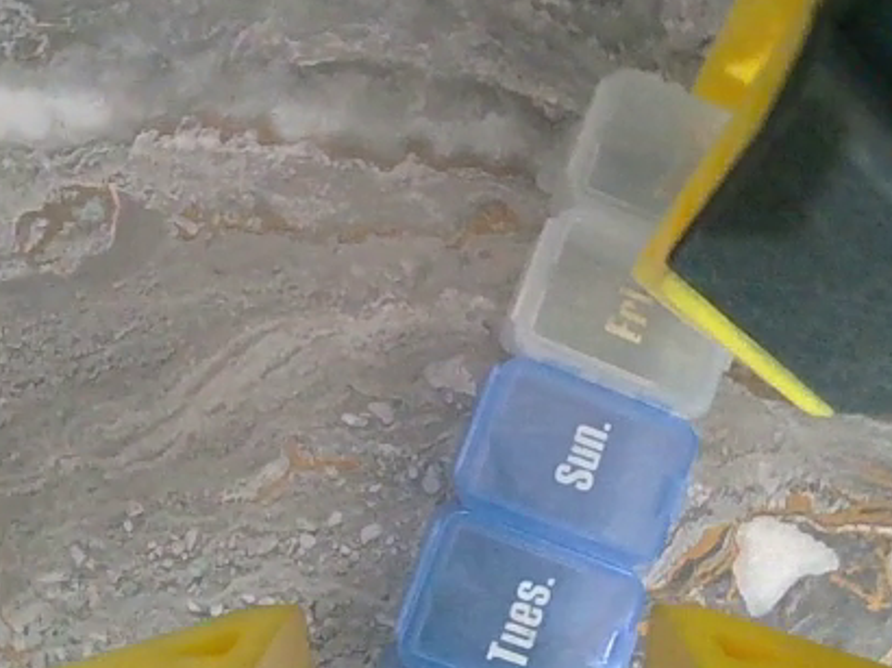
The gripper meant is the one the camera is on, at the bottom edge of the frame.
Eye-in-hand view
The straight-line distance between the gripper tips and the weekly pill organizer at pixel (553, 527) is 0.056 metres.
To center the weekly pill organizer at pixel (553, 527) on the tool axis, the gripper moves 0.013 metres to the right and 0.022 metres down.
